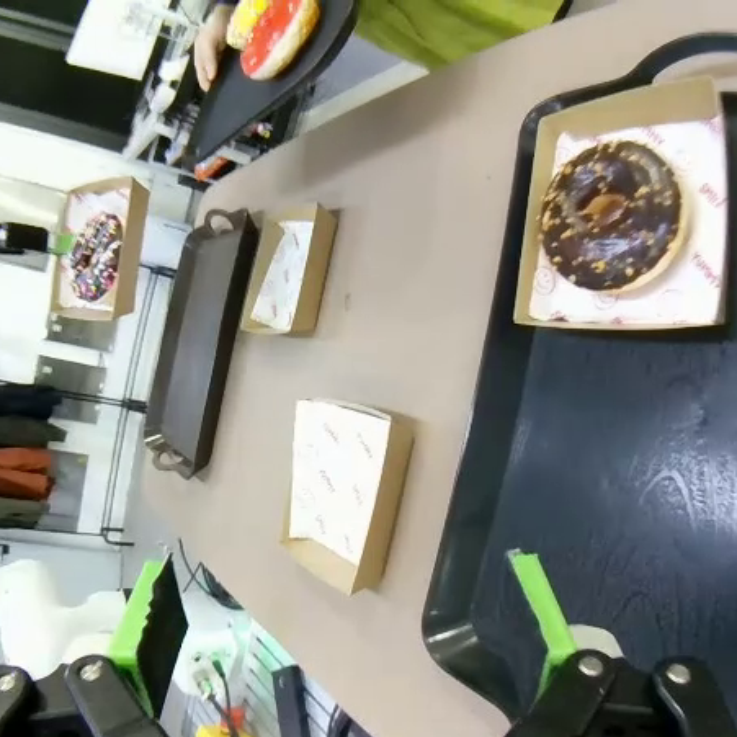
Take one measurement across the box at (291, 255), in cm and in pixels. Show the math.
Physical span ≈ 15.2 cm
Edge pixels: (275, 334), (302, 206)
Apparent span = sqrt((302 - 275)^2 + (334 - 206)^2) = 131 px
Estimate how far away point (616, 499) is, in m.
0.298
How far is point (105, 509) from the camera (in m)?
3.942
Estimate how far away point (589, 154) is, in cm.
30.4
